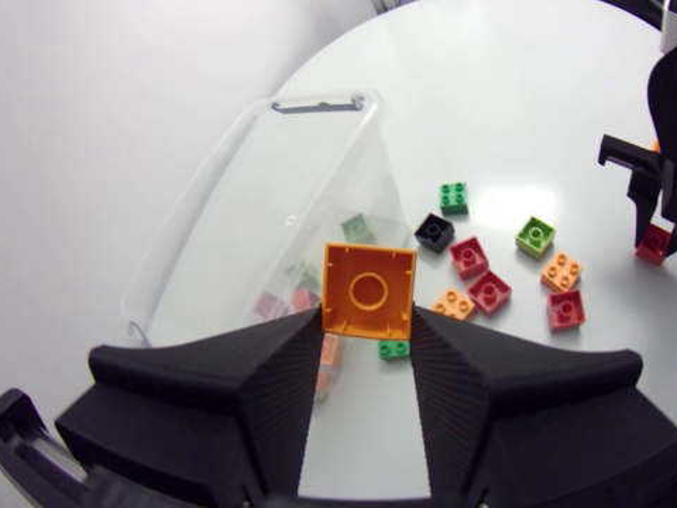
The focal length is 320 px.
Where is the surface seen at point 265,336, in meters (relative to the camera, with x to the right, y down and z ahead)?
(-0.017, 0.019, 0.070)

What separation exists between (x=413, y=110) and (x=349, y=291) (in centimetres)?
44.7

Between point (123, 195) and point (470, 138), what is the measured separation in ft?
1.93

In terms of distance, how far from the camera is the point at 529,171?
0.32 meters

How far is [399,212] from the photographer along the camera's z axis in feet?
1.08

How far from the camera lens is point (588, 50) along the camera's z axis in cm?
34.9

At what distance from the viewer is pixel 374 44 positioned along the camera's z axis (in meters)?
0.65

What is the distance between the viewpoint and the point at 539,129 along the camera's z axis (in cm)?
33.9

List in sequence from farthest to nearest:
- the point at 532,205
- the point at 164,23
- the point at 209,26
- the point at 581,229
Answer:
the point at 209,26
the point at 164,23
the point at 532,205
the point at 581,229

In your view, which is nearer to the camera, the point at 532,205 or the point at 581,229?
the point at 581,229

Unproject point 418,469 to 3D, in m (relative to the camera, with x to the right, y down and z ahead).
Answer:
(0.069, 0.202, 0.242)

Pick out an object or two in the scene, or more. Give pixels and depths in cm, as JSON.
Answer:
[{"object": "orange brick", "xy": [367, 291], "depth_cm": 10.7}, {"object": "container", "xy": [229, 198], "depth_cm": 34.0}]

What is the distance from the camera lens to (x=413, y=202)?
0.38 meters

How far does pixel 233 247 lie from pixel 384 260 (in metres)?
0.28

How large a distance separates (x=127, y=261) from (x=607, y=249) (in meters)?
0.72

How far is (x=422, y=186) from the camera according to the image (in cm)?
38.7

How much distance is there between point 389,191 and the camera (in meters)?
0.30

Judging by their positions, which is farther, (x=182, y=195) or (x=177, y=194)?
(x=177, y=194)
